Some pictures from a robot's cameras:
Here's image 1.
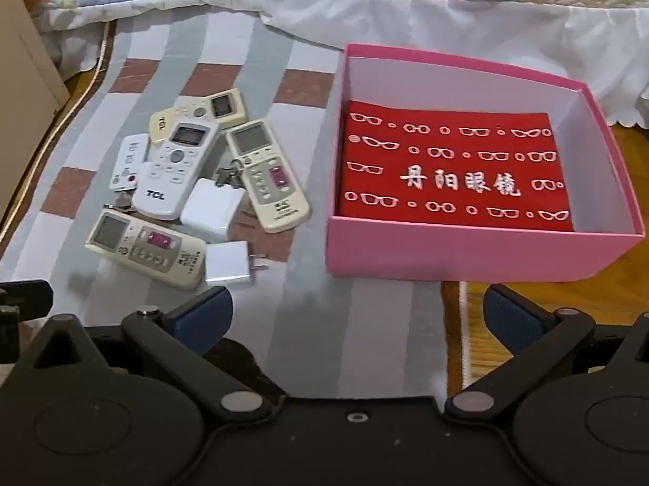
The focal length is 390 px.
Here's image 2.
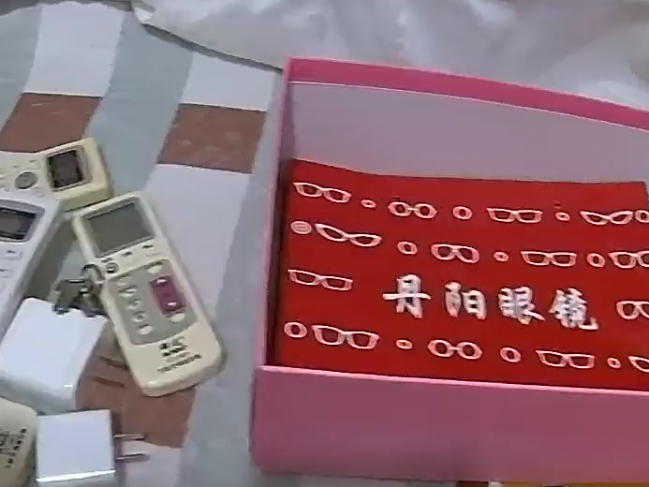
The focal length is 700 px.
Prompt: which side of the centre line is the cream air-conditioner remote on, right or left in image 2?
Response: left

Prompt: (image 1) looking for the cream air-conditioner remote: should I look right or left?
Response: left

